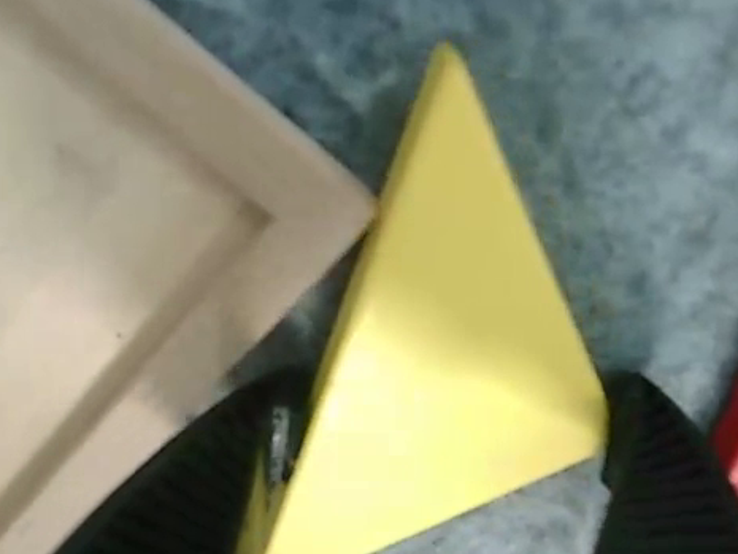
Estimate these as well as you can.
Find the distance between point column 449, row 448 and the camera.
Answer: 4.3 inches
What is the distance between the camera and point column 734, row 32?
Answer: 3.6 inches
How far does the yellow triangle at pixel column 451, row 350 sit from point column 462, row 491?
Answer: 1.0 inches
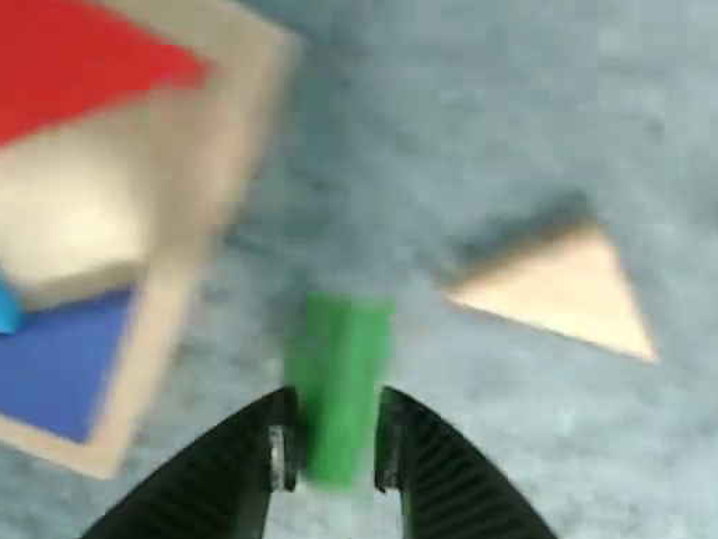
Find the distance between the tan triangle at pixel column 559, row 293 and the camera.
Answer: 5.0 inches
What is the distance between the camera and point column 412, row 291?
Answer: 5.4 inches
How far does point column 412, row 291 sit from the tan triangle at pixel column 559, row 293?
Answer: 1.2 inches
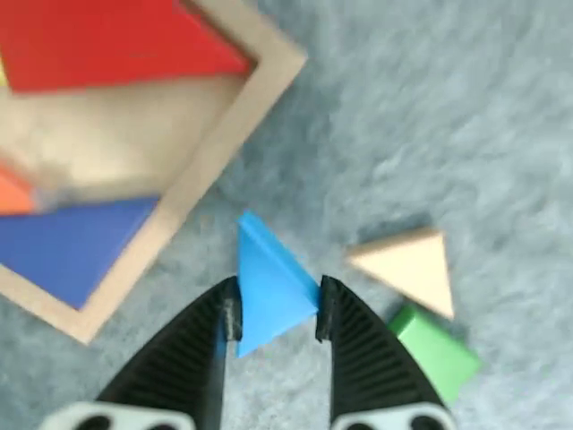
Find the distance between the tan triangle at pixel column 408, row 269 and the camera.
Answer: 5.5 inches
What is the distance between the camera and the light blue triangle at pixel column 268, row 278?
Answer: 4.4 inches
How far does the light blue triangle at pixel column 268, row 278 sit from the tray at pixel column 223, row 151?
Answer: 1.7 inches
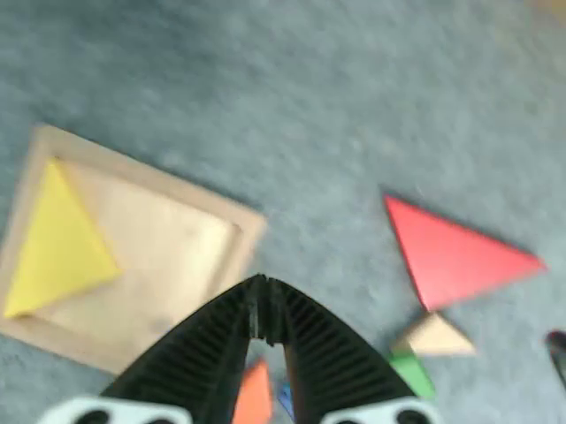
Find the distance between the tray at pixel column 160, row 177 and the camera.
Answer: 7.9 inches
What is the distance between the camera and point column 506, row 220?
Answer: 8.5 inches
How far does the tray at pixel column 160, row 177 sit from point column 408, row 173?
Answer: 5.0 inches
